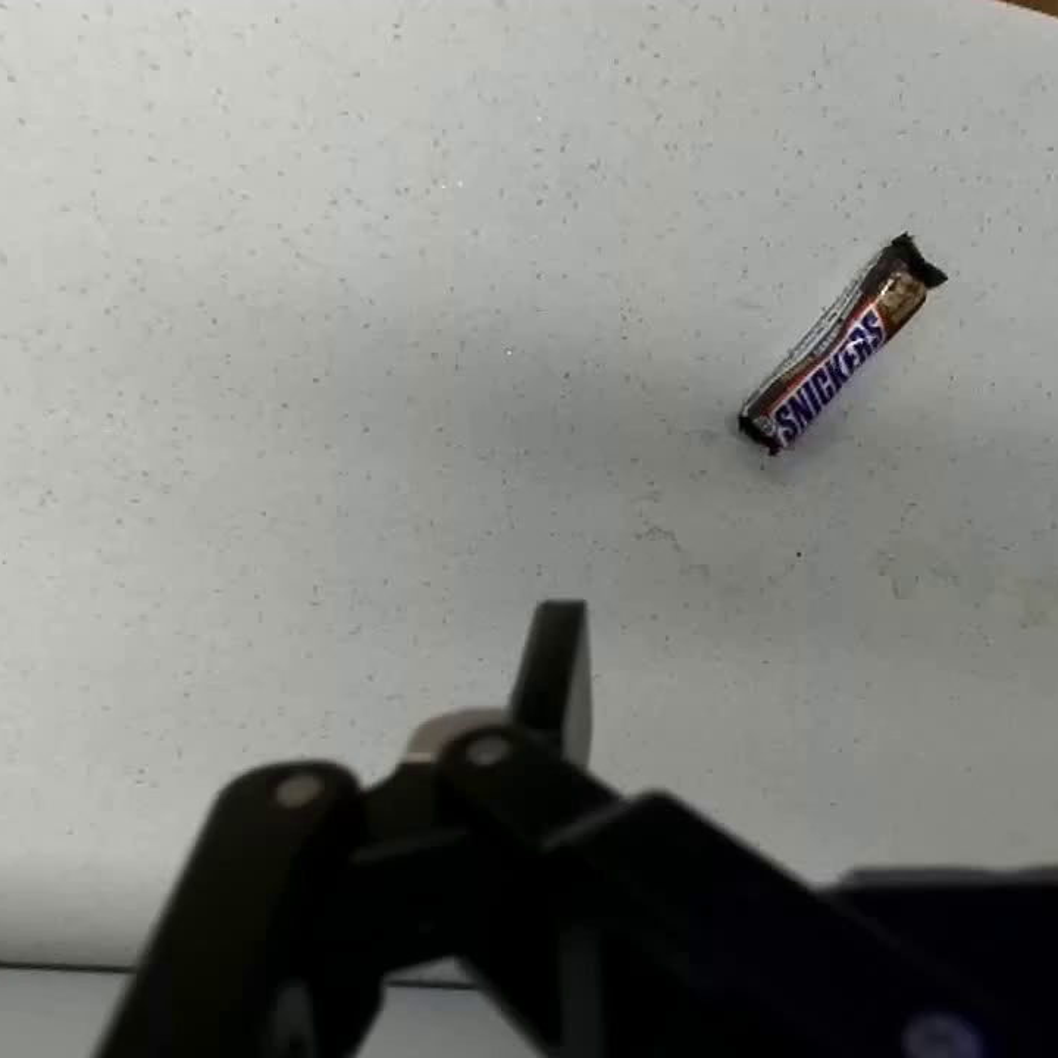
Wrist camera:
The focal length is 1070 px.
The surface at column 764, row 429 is 21 millimetres above the countertop.
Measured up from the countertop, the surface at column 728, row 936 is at 459 millimetres.
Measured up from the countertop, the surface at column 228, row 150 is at 0 millimetres.
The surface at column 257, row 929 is 448 millimetres above the countertop.
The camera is 518 millimetres above the countertop.
